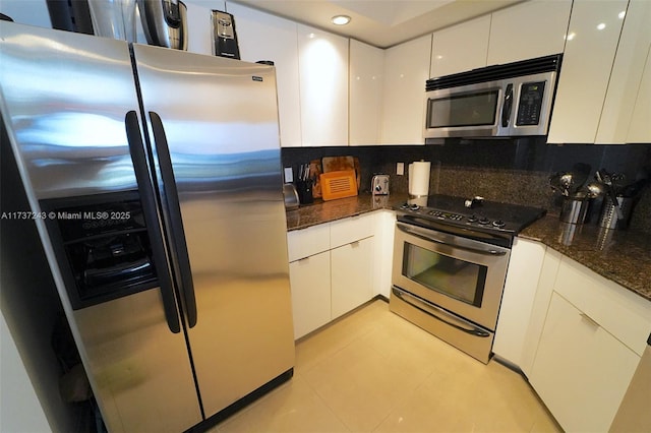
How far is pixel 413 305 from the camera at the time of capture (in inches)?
81.4

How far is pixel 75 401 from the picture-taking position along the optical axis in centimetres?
125

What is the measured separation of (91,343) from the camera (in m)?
0.96

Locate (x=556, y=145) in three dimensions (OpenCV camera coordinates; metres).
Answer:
(1.53, -0.47, 1.74)

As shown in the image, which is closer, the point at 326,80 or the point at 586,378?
the point at 586,378

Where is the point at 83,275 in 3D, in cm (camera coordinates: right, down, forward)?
(-85, 21, 93)

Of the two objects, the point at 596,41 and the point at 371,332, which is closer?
the point at 596,41

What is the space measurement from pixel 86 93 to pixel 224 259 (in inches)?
29.3

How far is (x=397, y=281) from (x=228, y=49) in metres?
1.91

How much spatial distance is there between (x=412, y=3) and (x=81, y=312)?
7.57 ft

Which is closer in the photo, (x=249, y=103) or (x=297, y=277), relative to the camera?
(x=249, y=103)

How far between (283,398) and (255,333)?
48 centimetres

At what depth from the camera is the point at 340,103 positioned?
78.8 inches

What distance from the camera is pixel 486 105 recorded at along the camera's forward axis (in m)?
1.67

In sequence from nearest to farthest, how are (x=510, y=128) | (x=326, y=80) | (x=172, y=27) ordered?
(x=172, y=27), (x=510, y=128), (x=326, y=80)

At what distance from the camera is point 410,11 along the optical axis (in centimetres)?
167

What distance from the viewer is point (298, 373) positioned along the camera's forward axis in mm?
1702

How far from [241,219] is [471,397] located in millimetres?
1635

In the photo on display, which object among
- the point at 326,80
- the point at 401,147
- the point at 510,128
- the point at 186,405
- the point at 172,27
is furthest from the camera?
the point at 401,147

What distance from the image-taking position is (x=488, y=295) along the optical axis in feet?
5.34

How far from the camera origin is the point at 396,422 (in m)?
1.40

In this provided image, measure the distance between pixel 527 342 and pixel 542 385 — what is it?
216 mm

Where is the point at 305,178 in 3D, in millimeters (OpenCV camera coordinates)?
(-168, -322, 2221)
